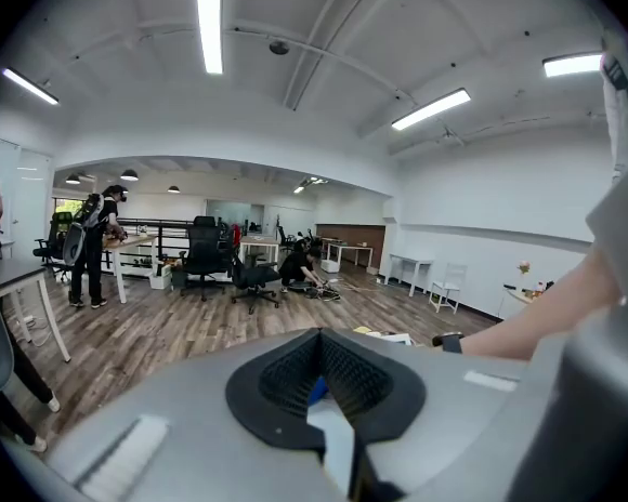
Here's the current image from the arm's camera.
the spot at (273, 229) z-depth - 5.6m
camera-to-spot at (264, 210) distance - 5.3m
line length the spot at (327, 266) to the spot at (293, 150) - 2.9m
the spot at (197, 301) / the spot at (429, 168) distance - 5.0m
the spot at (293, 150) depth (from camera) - 2.7m
